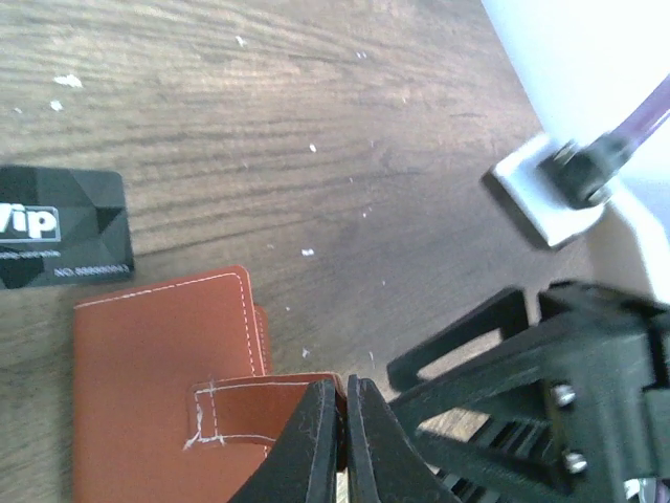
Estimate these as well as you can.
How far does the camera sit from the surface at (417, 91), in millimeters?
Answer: Around 393 millimeters.
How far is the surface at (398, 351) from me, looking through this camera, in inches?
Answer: Around 11 inches.
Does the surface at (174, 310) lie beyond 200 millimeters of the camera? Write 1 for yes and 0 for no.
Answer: 0
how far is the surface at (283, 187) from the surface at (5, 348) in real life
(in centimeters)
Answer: Around 16 centimeters.
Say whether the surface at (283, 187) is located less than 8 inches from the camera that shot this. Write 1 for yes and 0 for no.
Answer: 0
